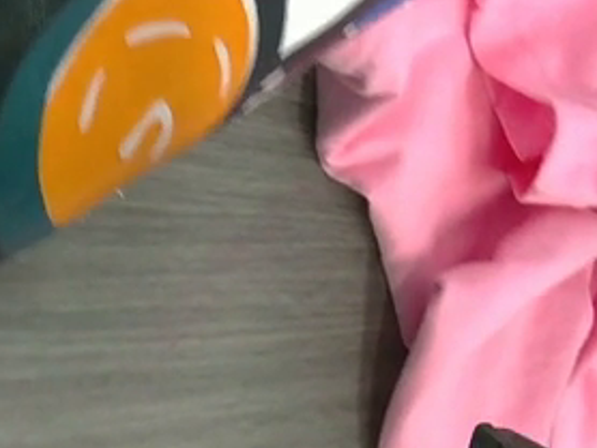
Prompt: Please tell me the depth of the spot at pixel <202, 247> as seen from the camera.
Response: It's about 219mm away.

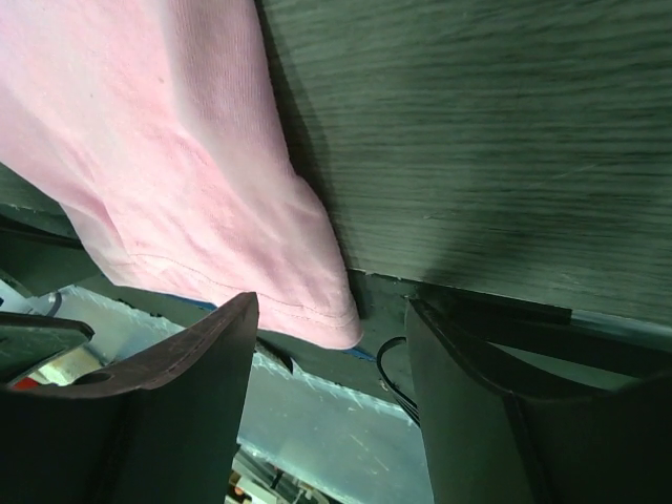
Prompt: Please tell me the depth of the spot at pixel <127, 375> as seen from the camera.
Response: It's about 71mm away.

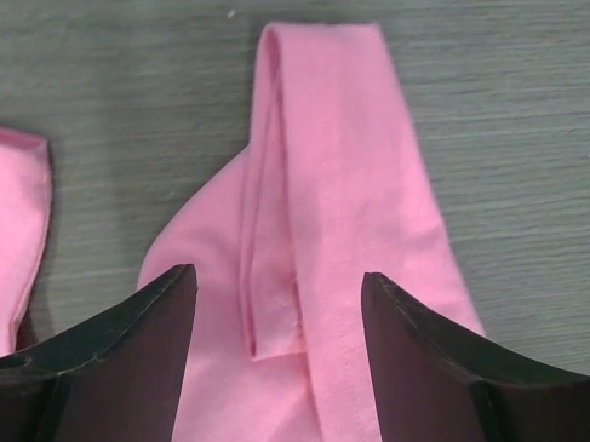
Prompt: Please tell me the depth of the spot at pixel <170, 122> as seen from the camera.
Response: It's about 179mm away.

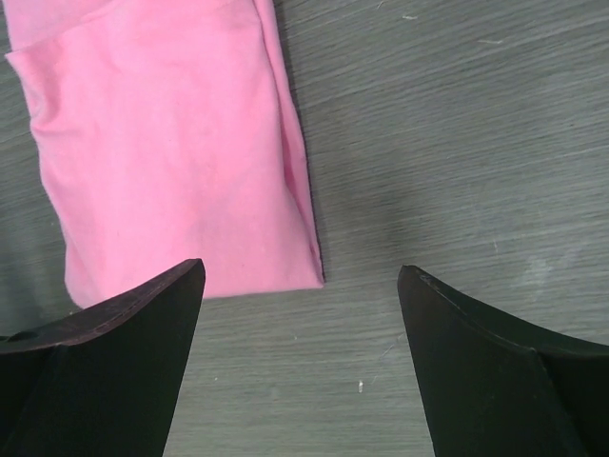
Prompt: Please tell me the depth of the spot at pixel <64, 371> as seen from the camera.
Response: It's about 65mm away.

